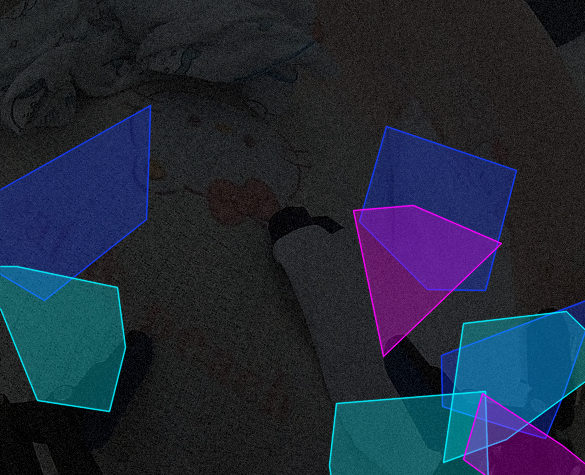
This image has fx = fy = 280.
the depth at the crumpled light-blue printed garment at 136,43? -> Approx. 0.147 meters
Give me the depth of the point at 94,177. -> Approx. 0.116 meters
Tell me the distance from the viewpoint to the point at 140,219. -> Approx. 0.122 meters
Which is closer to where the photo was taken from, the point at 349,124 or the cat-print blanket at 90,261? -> The cat-print blanket at 90,261
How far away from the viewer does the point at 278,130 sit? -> Approx. 0.214 meters
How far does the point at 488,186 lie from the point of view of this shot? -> Approx. 0.494 meters
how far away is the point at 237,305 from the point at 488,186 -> Approx. 0.602 meters
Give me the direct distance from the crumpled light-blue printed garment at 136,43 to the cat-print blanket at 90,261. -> Approx. 0.167 meters
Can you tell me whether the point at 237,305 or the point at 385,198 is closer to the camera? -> The point at 237,305
